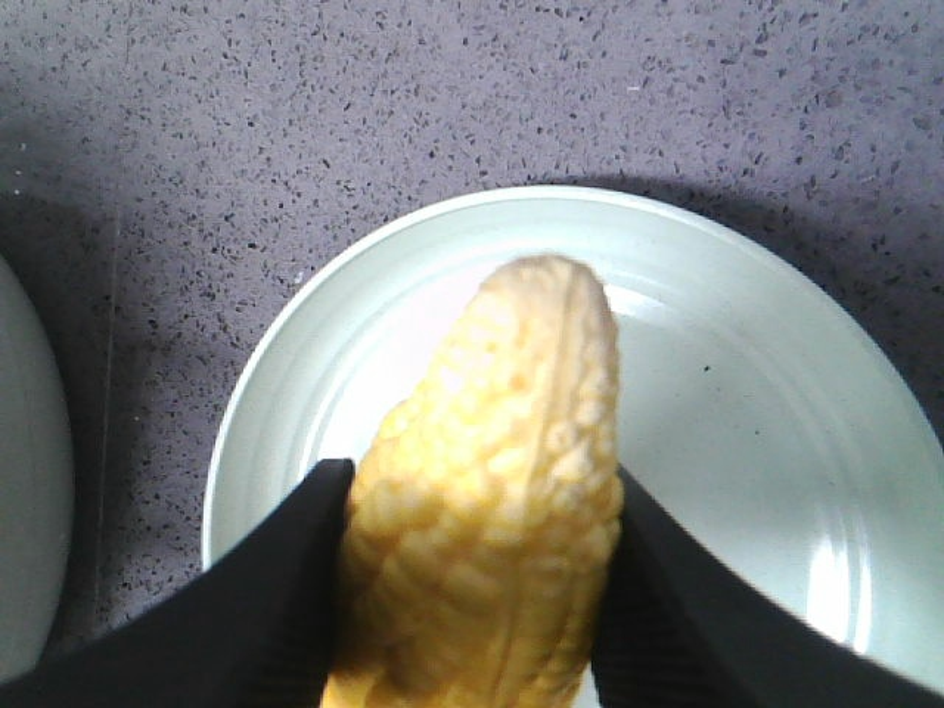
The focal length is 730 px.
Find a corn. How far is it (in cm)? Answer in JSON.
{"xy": [487, 500], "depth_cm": 9.1}
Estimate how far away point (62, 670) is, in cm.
6.3
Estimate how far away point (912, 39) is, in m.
0.19
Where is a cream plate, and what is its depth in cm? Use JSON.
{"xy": [772, 427], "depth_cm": 18.2}
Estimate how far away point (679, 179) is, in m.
0.20
